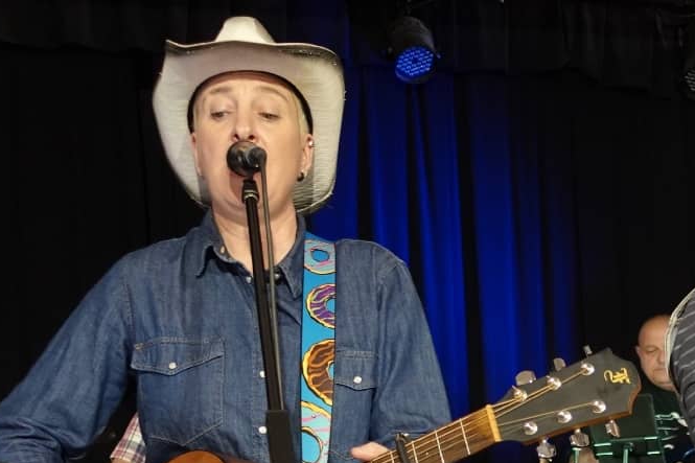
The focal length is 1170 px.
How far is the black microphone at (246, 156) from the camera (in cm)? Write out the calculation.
Edge pixels: (226, 158), (266, 158)
Actual size across the line of sight: about 7.3 cm
Size in pixels = 266 - 226 = 40 px
Distance from the camera = focal length * actual size / size in pixels = 1170 * 7.3 / 40 = 213.5 cm
